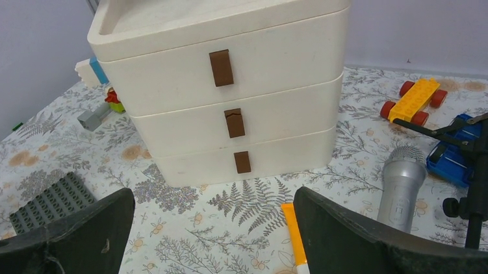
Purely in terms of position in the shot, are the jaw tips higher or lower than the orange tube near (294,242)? In the shot, the jaw tips appear higher than the orange tube near (294,242).
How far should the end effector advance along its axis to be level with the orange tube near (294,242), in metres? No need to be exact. About 0.06 m along the axis.
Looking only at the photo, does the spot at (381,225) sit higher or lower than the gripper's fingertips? In the photo, the spot at (381,225) appears lower than the gripper's fingertips.
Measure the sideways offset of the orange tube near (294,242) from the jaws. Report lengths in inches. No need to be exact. Maybe 4 in right.
